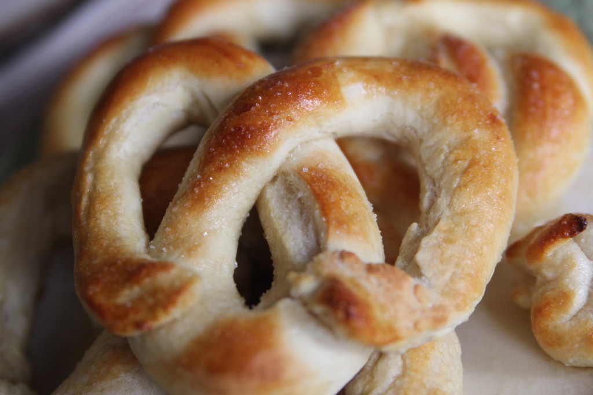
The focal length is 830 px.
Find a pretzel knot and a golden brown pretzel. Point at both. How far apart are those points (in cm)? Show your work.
Pretzel knot: at (299, 241), depth: about 18.1 cm
Golden brown pretzel: at (238, 180), depth: about 18.6 cm
Gap across the image: about 1.9 cm
Depth gap = 18.6 - 18.1 = 0.5 cm
Straight-line distance = sqrt(gap across the image^2 + depth gap^2) = sqrt(1.9^2 + 0.5^2) = 2.0 cm
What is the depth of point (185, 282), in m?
0.171
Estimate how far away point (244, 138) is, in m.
0.187
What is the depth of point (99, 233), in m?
0.186
